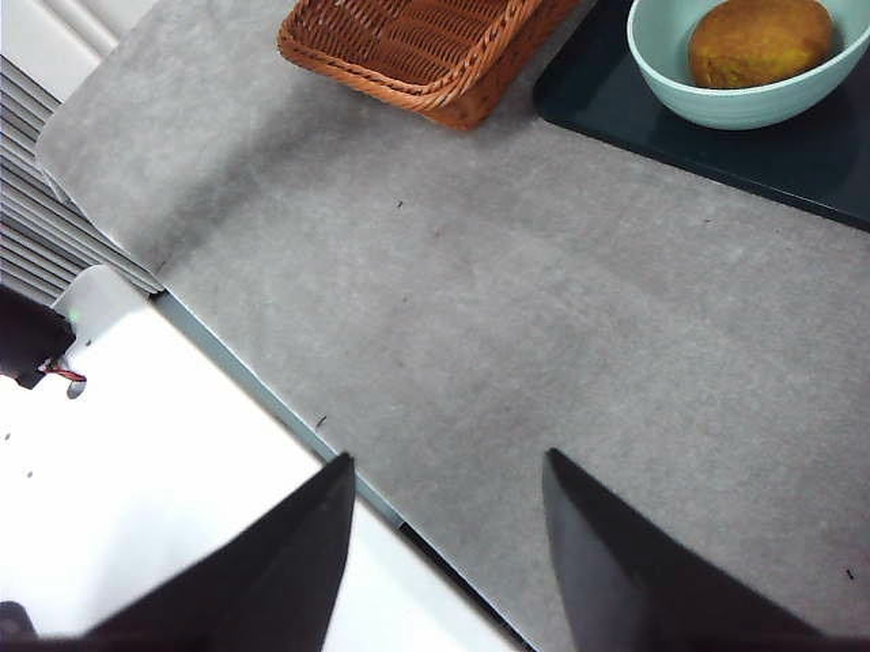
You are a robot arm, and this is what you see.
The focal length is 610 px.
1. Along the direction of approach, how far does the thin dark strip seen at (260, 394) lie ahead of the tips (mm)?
259 millimeters
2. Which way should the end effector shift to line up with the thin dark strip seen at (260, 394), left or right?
Left
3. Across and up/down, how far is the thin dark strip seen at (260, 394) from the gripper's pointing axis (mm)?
Left: 124 millimeters and down: 119 millimeters
